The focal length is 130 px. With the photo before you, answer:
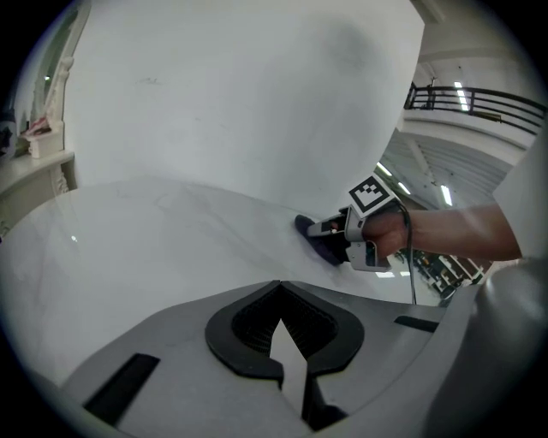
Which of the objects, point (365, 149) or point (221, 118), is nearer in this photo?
point (221, 118)

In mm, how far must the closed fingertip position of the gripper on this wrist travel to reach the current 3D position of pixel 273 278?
95

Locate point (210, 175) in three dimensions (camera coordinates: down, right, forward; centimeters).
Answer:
(-12.4, -19.8, 33.7)

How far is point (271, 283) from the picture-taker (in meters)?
0.099

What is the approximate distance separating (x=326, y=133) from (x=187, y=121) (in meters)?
0.384

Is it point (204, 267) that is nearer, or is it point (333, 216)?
point (204, 267)

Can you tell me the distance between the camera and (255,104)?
0.863ft

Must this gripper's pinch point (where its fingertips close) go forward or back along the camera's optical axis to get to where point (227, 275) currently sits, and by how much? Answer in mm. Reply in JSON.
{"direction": "forward", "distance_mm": 58}

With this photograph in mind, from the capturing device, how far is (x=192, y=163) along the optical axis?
30.8cm

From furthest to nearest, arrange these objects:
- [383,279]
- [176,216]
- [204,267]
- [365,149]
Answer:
[365,149], [383,279], [176,216], [204,267]

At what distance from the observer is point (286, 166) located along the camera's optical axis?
36.5 centimetres

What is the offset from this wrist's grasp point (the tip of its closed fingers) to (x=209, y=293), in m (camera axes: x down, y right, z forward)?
(0.039, -0.094, 0.026)

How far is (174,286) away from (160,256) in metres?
0.052

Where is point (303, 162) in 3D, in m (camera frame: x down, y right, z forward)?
(-0.168, 0.073, 0.367)

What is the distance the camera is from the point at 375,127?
1.066 feet

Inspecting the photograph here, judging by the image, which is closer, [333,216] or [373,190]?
[373,190]

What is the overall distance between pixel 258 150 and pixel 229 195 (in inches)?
5.88

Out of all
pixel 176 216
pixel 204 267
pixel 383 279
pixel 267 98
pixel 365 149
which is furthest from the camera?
pixel 365 149

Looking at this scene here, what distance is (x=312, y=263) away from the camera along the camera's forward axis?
0.260 meters

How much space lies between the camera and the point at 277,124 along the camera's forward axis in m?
0.299

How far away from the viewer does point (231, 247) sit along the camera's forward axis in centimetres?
21.2

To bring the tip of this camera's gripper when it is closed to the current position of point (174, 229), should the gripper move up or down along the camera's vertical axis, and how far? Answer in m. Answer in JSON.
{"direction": "up", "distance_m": 0.035}

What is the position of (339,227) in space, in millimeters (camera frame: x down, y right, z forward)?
(16, 115, 235)

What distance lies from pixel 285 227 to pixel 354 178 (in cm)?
32.0

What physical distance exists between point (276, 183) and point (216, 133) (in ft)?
0.722

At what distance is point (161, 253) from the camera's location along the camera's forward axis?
0.144m

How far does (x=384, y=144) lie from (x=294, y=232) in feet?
1.518
